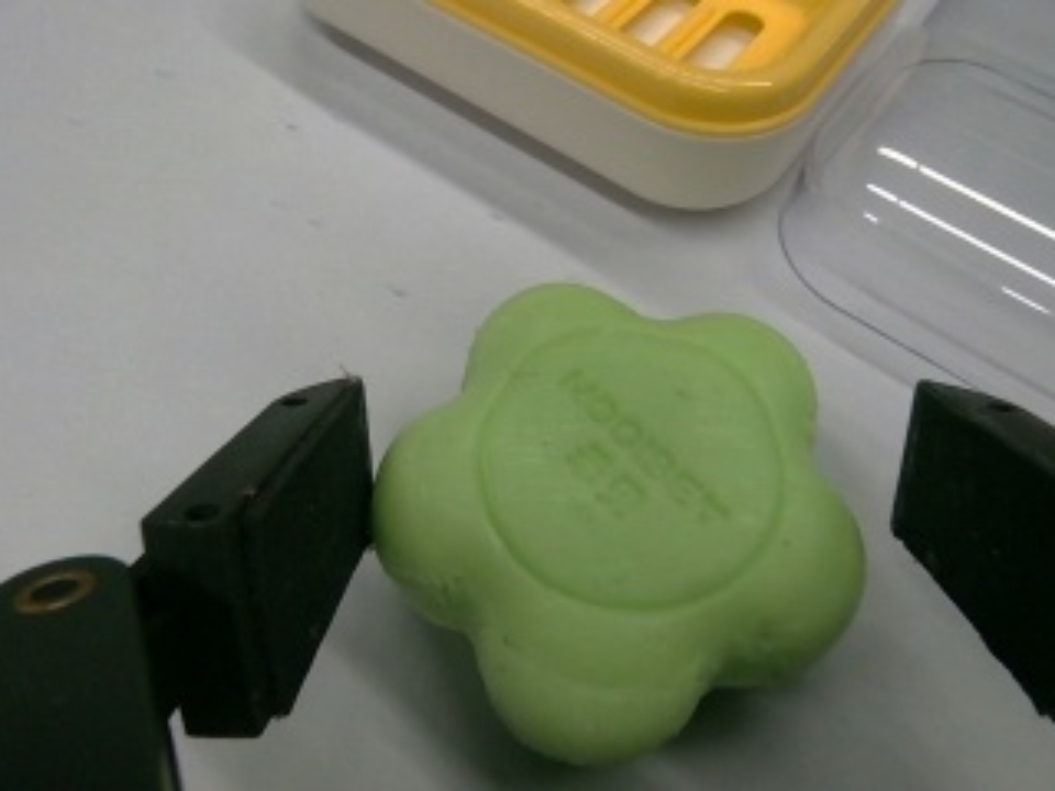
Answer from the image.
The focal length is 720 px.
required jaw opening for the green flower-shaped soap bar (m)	0.058
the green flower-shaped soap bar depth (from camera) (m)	0.086
